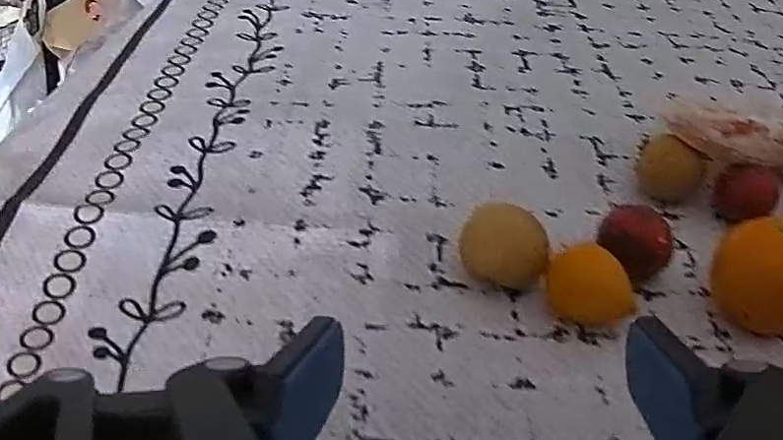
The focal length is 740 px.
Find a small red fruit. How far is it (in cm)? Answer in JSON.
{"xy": [635, 231], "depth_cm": 21.6}
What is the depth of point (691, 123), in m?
0.251
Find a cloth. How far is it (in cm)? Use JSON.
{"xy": [286, 147], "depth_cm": 25.7}
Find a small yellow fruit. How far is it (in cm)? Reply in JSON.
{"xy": [504, 249], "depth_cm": 20.8}
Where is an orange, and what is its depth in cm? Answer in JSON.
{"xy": [767, 272], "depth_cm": 19.8}
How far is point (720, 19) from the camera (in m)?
0.421
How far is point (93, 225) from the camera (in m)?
0.209
